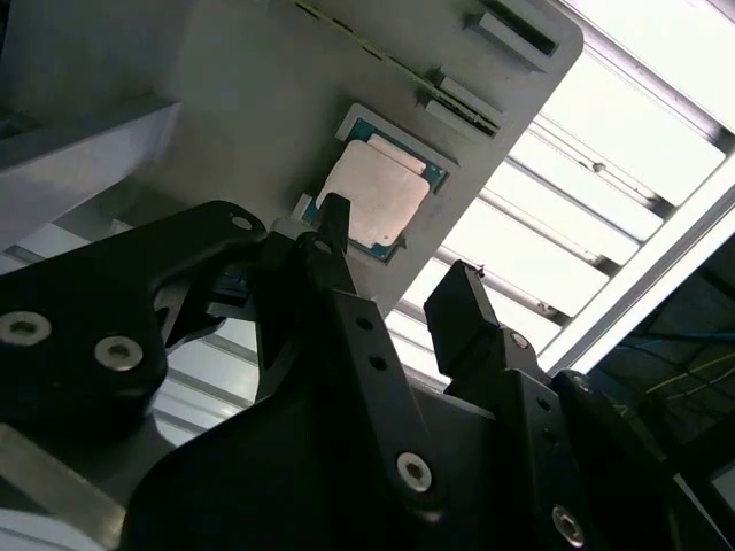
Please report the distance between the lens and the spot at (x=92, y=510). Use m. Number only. 0.054
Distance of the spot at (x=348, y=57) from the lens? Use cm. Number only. 19.7
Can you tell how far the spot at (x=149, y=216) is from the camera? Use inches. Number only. 8.5
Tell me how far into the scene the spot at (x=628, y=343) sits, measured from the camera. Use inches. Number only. 48.3
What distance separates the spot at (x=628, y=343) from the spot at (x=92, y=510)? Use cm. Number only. 140.0
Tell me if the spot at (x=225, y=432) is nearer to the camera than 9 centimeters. yes
